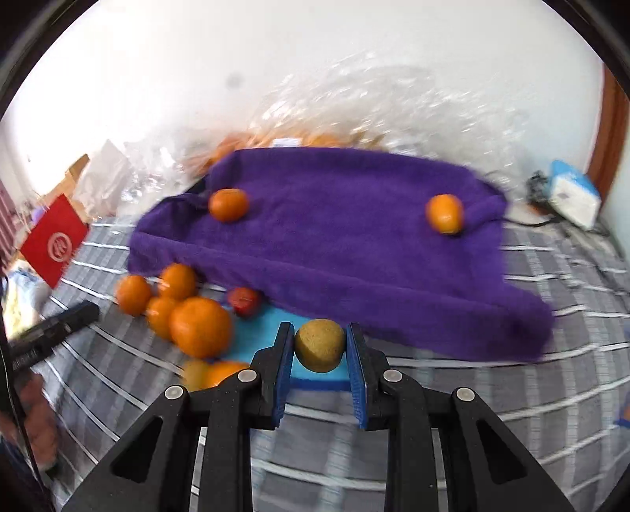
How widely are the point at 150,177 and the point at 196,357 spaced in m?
0.337

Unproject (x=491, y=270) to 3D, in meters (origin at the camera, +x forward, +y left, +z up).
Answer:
(0.140, -0.120, -0.002)

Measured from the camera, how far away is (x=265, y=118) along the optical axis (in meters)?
0.342

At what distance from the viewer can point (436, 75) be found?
0.264 m

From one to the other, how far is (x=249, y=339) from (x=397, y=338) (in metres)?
0.098

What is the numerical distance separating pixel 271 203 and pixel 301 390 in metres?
0.198

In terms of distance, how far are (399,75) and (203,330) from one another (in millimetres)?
418

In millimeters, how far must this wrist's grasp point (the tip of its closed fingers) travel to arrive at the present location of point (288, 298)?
40

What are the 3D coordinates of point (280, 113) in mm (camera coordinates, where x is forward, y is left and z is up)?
(337, 66, 253)

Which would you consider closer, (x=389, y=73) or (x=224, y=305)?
(x=224, y=305)

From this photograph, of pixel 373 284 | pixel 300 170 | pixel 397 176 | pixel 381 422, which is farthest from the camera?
pixel 300 170

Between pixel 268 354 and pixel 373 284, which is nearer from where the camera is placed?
pixel 268 354

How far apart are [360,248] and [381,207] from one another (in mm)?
66

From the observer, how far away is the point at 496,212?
0.157 meters

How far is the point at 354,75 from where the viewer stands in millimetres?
294

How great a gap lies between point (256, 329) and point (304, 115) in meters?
0.339

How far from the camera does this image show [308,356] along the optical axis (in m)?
0.103

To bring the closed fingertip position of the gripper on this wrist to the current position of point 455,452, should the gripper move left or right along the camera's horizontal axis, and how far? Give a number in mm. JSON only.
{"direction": "right", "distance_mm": 38}

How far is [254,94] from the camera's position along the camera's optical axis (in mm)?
358

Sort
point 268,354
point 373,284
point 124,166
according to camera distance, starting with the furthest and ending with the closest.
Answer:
point 124,166 > point 373,284 > point 268,354

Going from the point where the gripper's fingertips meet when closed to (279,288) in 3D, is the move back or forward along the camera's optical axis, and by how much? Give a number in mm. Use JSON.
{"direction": "forward", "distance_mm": 28}

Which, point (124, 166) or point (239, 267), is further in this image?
point (124, 166)

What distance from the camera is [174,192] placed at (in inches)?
11.53

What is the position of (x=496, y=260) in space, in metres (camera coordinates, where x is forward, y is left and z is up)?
(0.141, -0.126, 0.005)

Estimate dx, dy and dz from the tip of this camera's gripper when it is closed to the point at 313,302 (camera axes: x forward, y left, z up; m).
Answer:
(0.023, 0.006, 0.015)

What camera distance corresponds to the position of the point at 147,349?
5.99 inches

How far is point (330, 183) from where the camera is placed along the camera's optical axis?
280 millimetres
